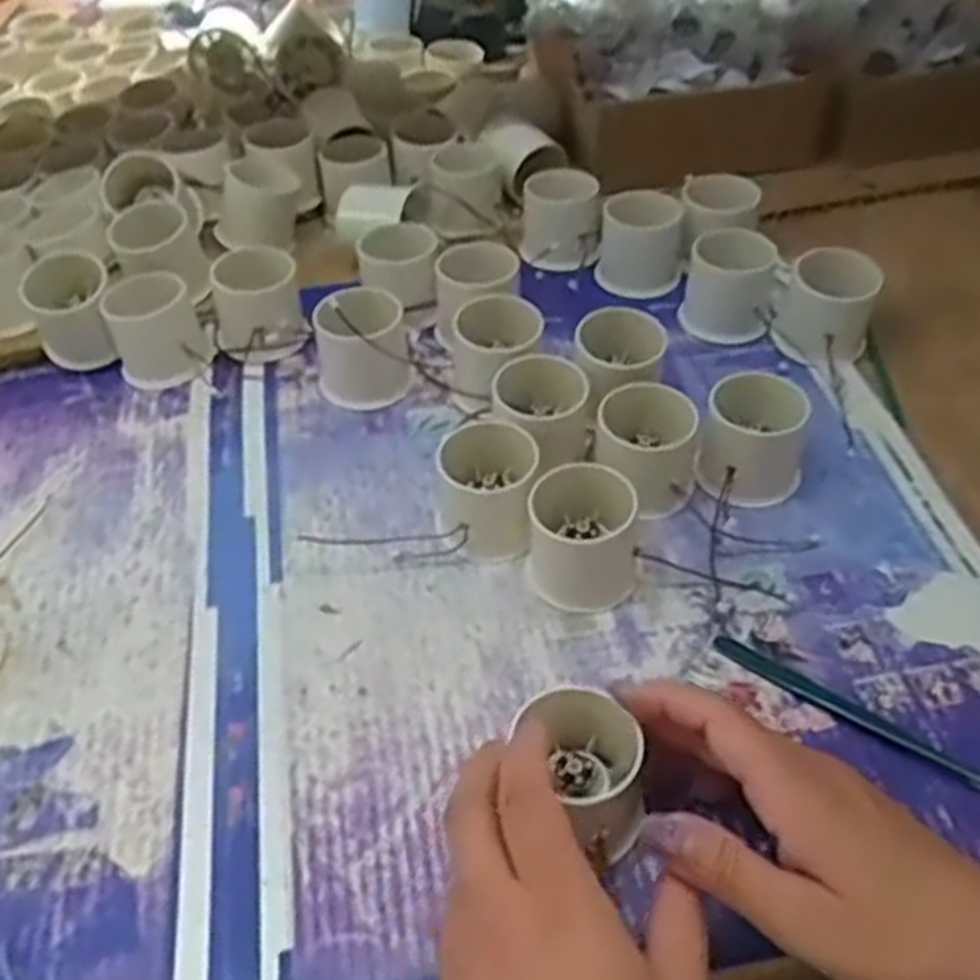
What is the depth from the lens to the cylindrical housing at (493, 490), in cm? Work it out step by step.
Opposite edges: (487, 419), (487, 560)
True size across the view ≈ 7.2 cm
Size in the image = 560 - 419 = 141 px
Focal length ≈ 980 px
Distance from the camera = focal length * true size / size in the image = 980 * 7.2 / 141 = 50.0 cm
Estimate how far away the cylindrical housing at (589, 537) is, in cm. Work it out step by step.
Opposite edges: (582, 462), (582, 612)
True size across the view ≈ 7.3 cm
Size in the image = 612 - 462 = 150 px
Distance from the camera = focal length * true size / size in the image = 980 * 7.3 / 150 = 47.7 cm
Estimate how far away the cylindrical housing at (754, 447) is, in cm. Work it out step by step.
Opposite edges: (754, 370), (754, 507)
True size across the view ≈ 7.2 cm
Size in the image = 507 - 370 = 137 px
Distance from the camera = focal length * true size / size in the image = 980 * 7.2 / 137 = 51.5 cm
